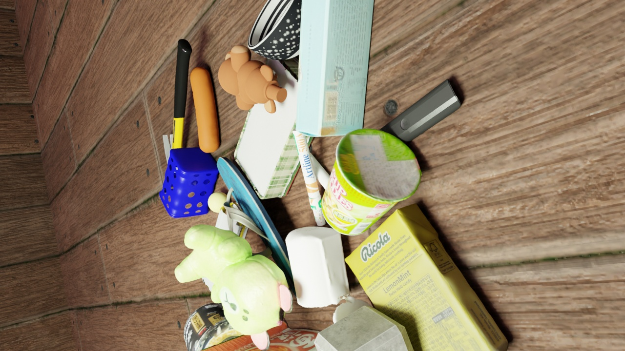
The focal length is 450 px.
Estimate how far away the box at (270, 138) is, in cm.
67.6
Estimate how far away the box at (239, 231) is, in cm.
86.9
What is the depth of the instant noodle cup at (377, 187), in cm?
52.5
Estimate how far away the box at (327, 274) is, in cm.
59.9
